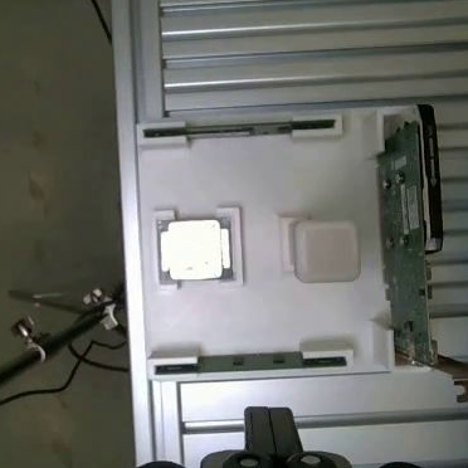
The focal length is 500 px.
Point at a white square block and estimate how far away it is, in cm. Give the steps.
Pixel: (325, 252)
Edge pixels: (293, 251), (359, 251)
Span in the image = 359 − 293 = 66 px
Real span ≈ 3.0 cm
Depth = focal length × real span ÷ span in the image = 500 × 3.0 ÷ 66 = 22.7 cm
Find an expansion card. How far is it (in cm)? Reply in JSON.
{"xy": [406, 243], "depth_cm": 31.4}
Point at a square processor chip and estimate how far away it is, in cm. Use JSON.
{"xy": [195, 250], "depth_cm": 35.8}
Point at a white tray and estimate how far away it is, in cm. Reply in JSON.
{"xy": [258, 193], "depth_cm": 36.9}
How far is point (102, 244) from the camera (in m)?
1.251
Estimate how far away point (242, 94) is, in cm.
38.0
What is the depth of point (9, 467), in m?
1.271
